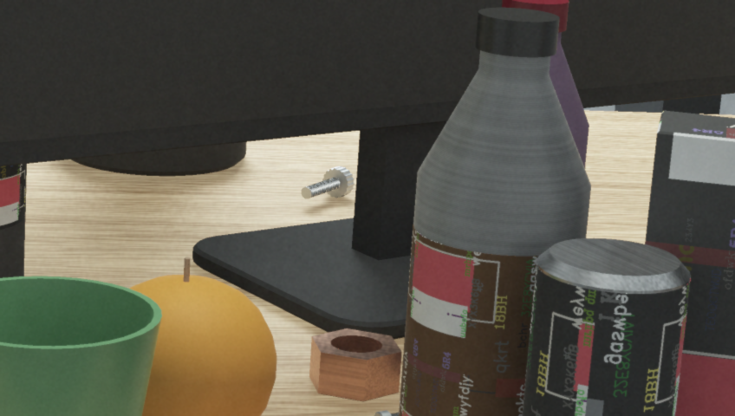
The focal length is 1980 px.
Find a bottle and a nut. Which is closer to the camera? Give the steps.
Bottle: at (490, 224), depth ≈ 71.3 cm
Nut: at (354, 365), depth ≈ 90.4 cm
Depths: 71.3 < 90.4
Answer: bottle
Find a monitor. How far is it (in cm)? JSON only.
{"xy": [315, 87], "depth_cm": 102.6}
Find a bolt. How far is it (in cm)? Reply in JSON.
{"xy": [331, 184], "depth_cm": 124.6}
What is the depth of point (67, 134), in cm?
94.4
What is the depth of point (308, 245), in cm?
111.3
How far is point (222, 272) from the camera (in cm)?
107.0
